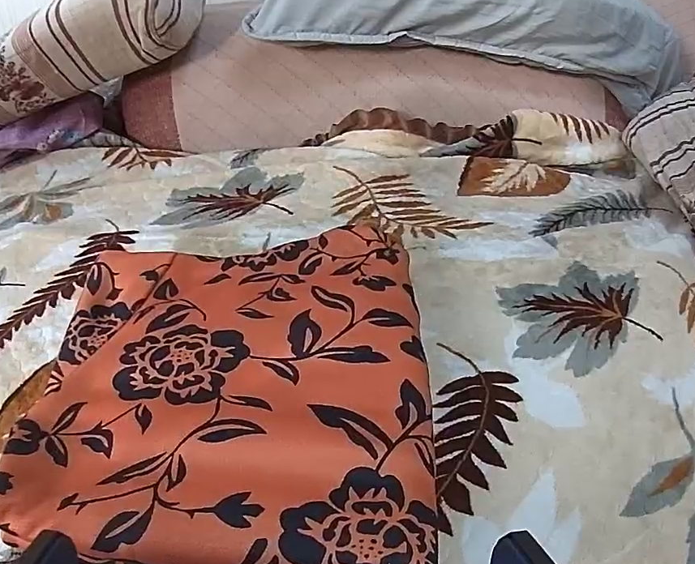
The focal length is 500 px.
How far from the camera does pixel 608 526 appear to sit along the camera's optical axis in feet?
0.80

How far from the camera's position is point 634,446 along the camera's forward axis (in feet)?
0.95

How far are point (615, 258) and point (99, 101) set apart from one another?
0.72 metres

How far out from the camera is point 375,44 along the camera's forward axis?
59.2 centimetres

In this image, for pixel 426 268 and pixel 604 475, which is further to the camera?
pixel 426 268

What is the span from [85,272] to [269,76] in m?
0.38

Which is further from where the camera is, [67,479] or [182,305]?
[182,305]

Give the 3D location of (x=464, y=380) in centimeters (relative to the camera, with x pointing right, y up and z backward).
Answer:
(8.4, -6.7, -34.3)

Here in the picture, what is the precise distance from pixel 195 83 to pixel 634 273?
0.60 m

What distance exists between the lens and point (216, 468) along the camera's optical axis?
0.22 m

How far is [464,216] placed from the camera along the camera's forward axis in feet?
1.71

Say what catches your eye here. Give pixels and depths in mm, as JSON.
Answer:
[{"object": "pale grey pillow", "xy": [450, 6], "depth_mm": 552}]

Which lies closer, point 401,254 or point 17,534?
point 17,534

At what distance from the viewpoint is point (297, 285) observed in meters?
0.35

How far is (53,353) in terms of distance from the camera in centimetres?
35.6

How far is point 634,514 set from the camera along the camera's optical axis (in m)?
0.25

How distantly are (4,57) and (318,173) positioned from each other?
1.413 feet

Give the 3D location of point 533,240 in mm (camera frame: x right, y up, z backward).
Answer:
(186, 48, -478)
